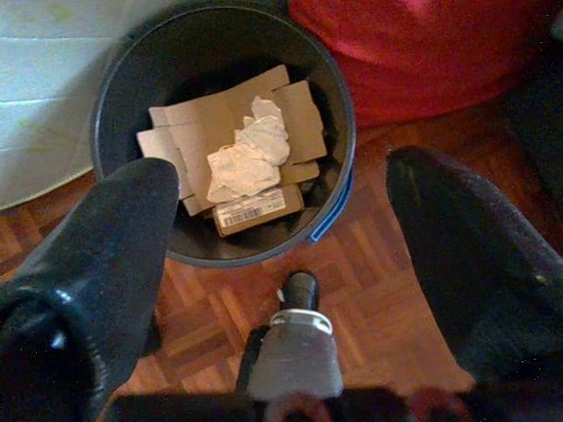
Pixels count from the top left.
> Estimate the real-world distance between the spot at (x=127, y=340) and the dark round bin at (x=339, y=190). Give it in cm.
Somewhere around 33.1 centimetres.
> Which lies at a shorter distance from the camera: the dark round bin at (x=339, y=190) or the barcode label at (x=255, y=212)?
Looks like the dark round bin.
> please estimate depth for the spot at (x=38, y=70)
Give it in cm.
Roughly 36.0 centimetres.
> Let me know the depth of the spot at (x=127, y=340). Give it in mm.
68 millimetres, roughly.
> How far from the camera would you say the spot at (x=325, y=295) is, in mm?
659 millimetres.
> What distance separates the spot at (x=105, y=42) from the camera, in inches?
I'd estimate 14.7 inches.
